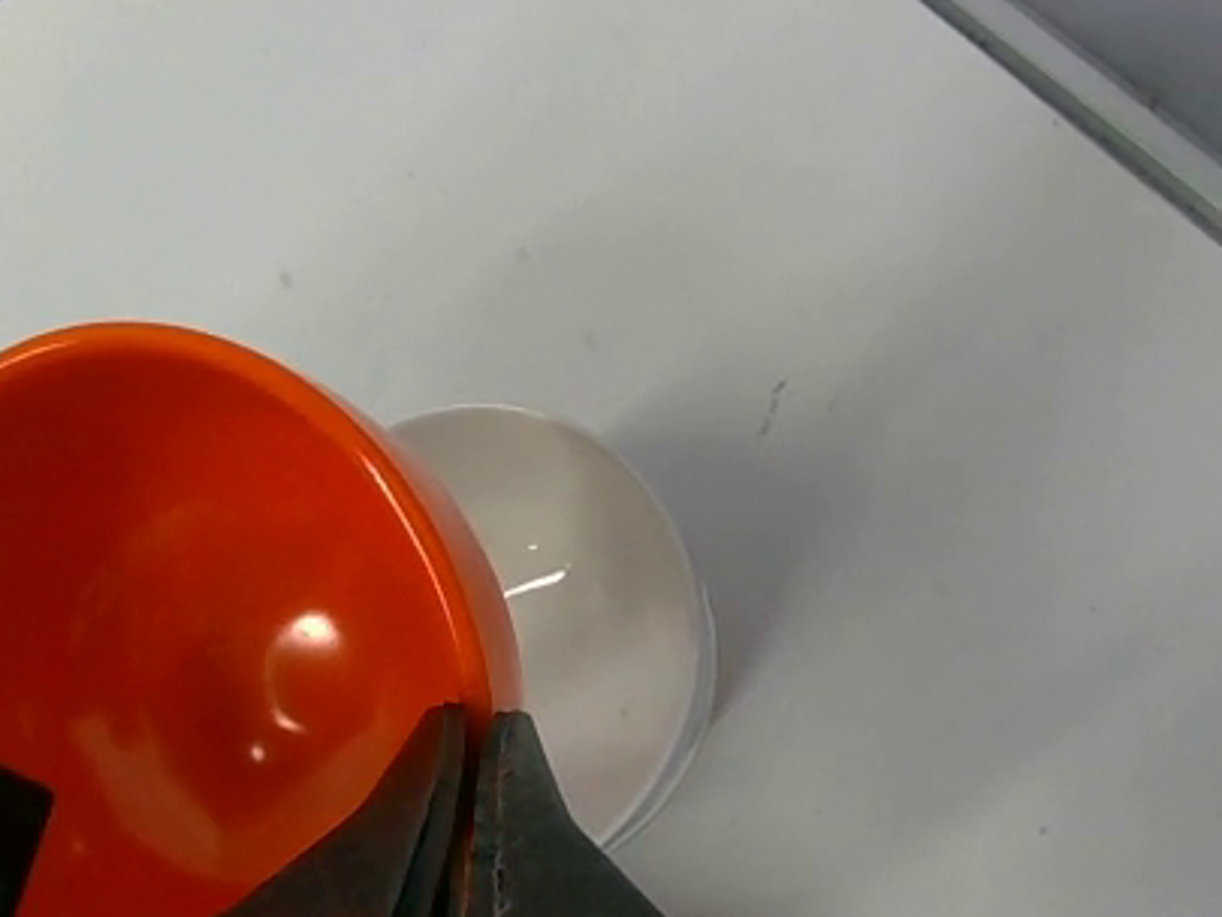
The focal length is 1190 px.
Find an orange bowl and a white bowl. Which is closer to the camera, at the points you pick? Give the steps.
Orange bowl: at (152, 583), depth ~ 20.2 cm
White bowl: at (580, 541), depth ~ 29.2 cm
Compare the depths: 20.2 < 29.2
Closer: orange bowl
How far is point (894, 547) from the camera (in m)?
0.34
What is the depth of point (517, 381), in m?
0.39
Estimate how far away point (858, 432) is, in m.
0.35
